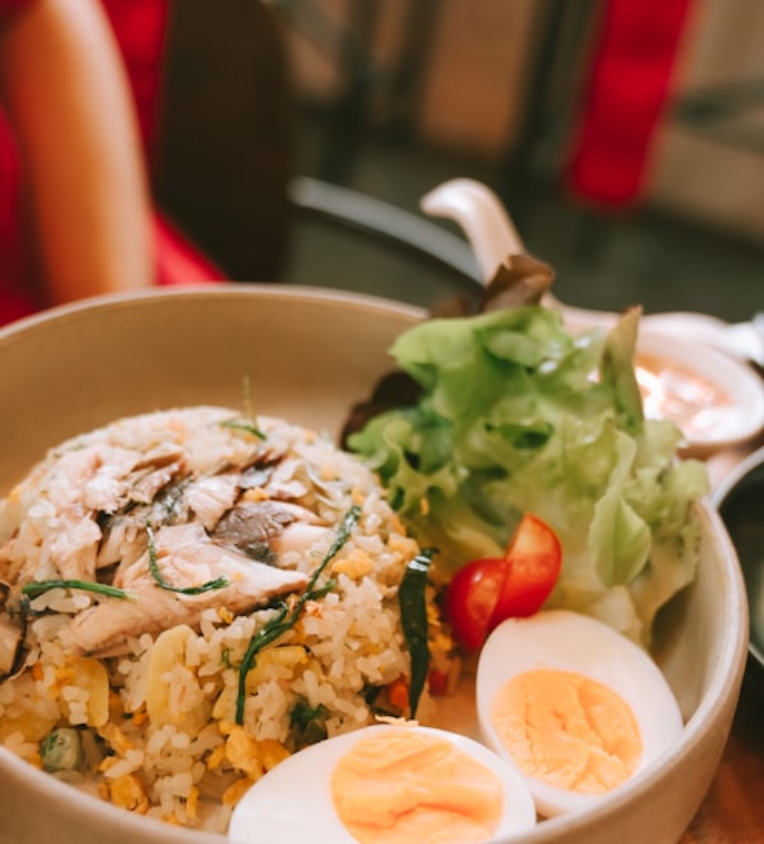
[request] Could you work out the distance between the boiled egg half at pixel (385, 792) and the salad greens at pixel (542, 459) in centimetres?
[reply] My estimate is 9 centimeters.
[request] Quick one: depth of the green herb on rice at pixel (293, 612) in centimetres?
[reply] I'd say 28 centimeters.
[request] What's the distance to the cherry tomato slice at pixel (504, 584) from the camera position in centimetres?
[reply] Estimated at 30 centimeters.
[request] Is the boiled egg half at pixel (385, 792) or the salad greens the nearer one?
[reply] It looks like the boiled egg half is nearer.
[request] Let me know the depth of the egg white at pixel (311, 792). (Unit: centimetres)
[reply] It's about 26 centimeters away.
